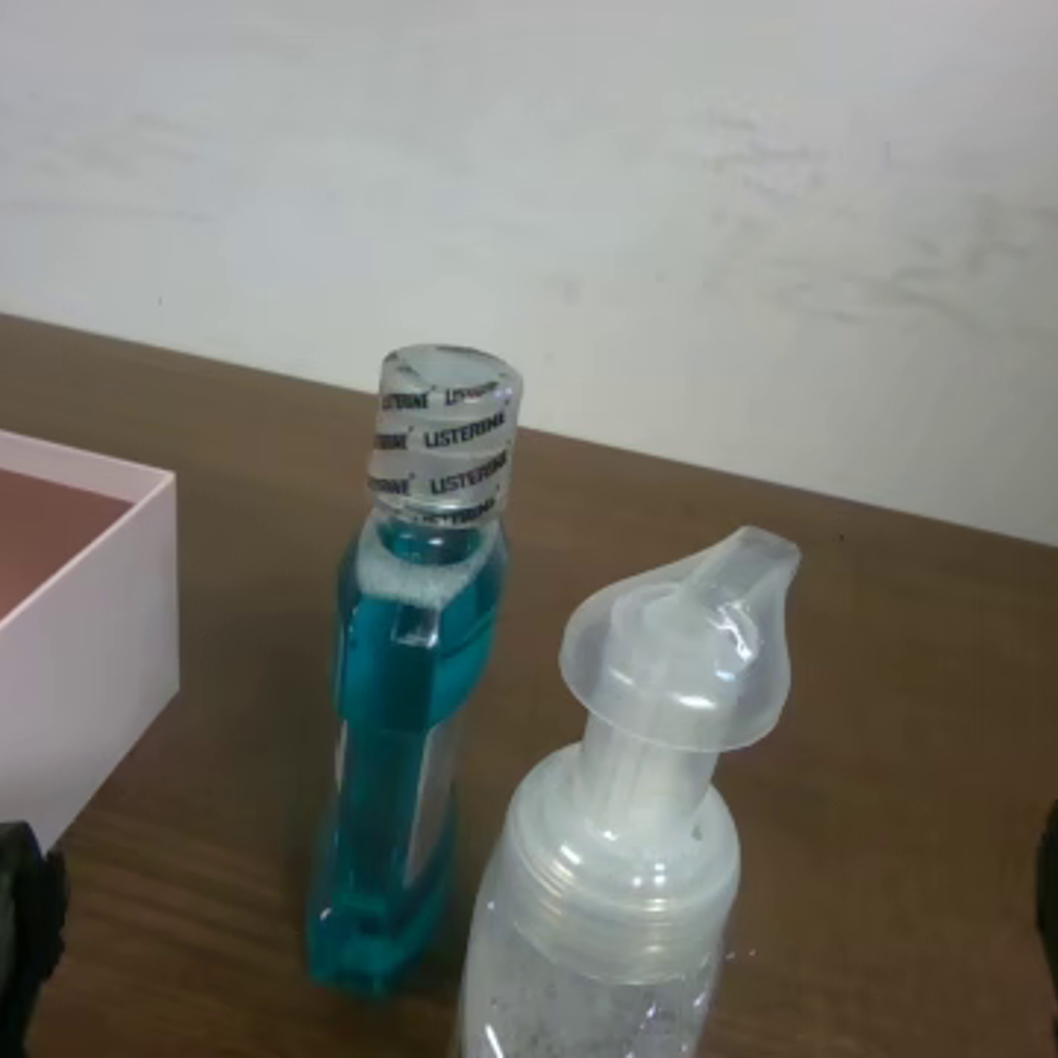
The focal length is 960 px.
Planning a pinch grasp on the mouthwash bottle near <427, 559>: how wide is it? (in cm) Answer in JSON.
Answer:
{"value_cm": 3.1}
